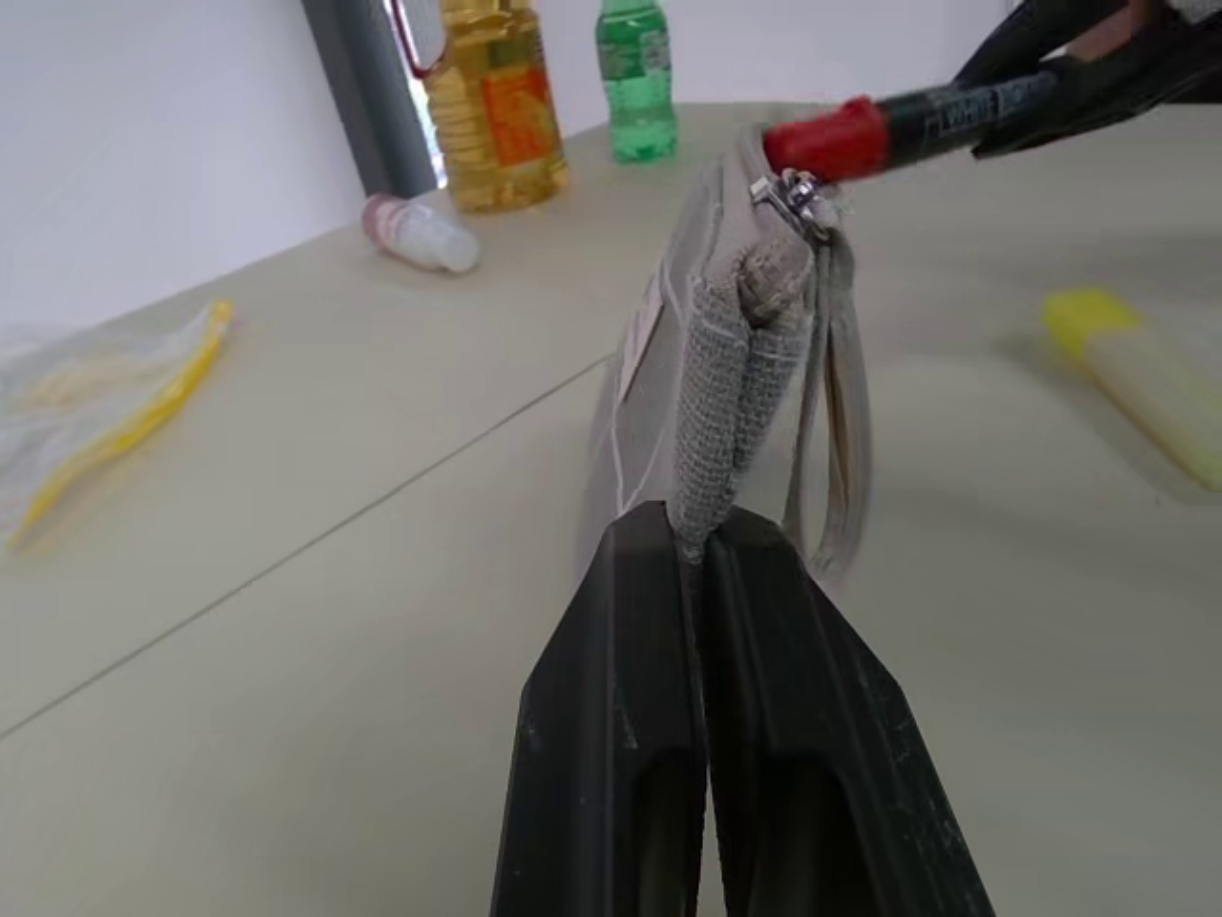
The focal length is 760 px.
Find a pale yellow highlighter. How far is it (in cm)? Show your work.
Pixel: (1148, 377)
Endpoints: (1121, 408), (1175, 351)
Size in the image = sqrt((1175 - 1121)^2 + (408 - 351)^2) = 79 px
True size ≈ 2.8 cm
Distance = focal length * true size / size in the image = 760 * 2.8 / 79 = 26.9 cm
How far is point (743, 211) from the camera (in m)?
0.089
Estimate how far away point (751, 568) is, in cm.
7.3
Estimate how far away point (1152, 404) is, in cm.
24.8
